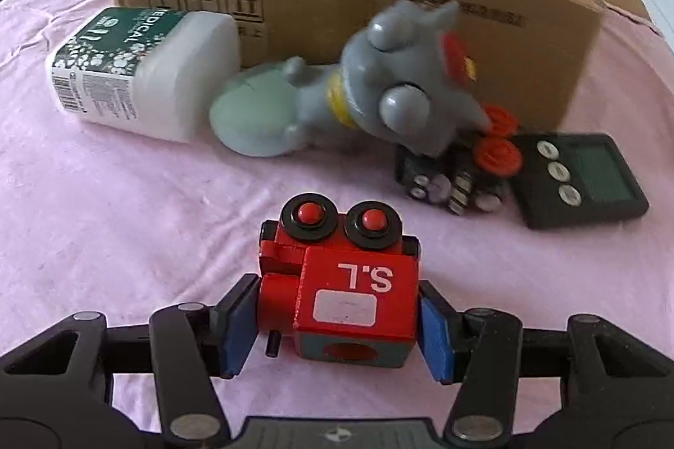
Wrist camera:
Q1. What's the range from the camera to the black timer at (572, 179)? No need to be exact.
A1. 20cm.

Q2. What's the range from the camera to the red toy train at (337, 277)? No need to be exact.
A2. 13cm.

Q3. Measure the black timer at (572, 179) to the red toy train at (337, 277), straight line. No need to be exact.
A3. 14cm.

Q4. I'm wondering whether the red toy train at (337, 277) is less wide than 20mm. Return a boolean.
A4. False

